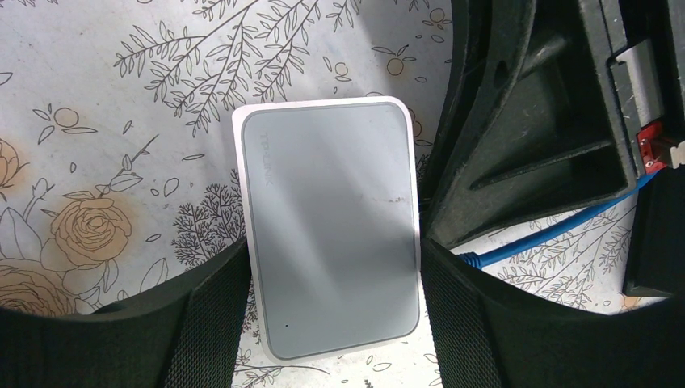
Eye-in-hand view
closer to viewer pixel column 46, row 145 vs pixel column 653, row 225:
Pixel column 46, row 145
direct distance pixel column 262, row 84–pixel column 653, row 225:
23.9 centimetres
less depth (pixel column 163, row 56 vs pixel column 645, row 223):
Pixel column 163, row 56
pixel column 482, row 241 distance from lens:
18.6 centimetres
